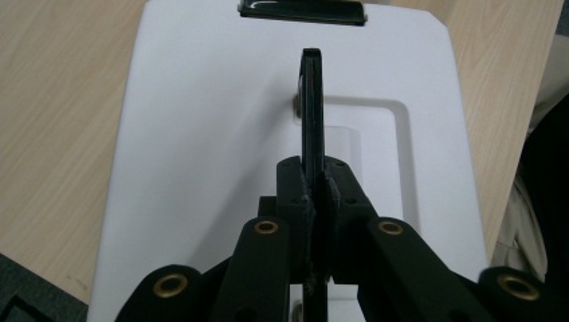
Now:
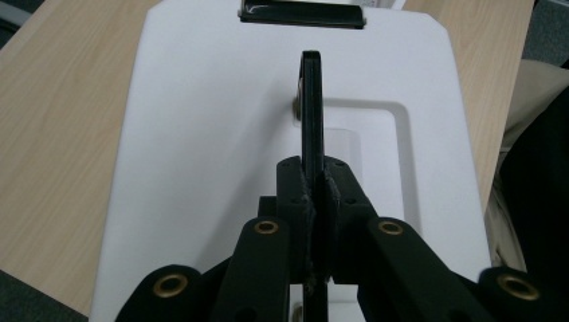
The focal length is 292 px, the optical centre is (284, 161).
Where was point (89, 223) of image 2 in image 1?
[55, 178]
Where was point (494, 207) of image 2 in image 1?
[514, 192]
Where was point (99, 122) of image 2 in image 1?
[75, 66]
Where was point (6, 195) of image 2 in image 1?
out of view
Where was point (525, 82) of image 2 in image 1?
[555, 57]
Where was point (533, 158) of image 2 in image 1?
[562, 139]
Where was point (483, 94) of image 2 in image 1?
[514, 60]
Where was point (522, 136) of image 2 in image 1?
[549, 115]
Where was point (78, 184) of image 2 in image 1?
[45, 134]
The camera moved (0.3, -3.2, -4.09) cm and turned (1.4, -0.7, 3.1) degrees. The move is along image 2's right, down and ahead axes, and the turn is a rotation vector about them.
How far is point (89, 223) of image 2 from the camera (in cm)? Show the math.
Match in image 1: (55, 178)
Lens distortion: small
With the camera's turn undone = (55, 178) rotated by (-1.4, 0.7, -3.1) degrees = (62, 197)
Disparity in x = 62 − 89 = -27 px
Pixels from centre = 62 − 284 = -222 px
Depth = (focal length × move right − pixels from centre × move ahead) / disparity = (292 × 0.3 − (-222) × (-4.09)) / (-27) = (87.6 − 907.98) / (-27) = -820.38 / (-27) = 30.4 cm
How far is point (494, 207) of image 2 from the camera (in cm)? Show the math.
Match in image 1: (514, 192)
Lens distortion: small
With the camera's turn undone = (514, 192) rotated by (-1.4, 0.7, -3.1) degrees = (522, 187)
Disparity in x = 522 − 494 = 28 px
Pixels from centre = 522 − 284 = 238 px
Depth = (focal length × move right − pixels from centre × move ahead) / disparity = (292 × 0.3 − 238 × (-4.09)) / 28 = (87.6 − (-973.42)) / 28 = 1061.02 / 28 = 37.9 cm
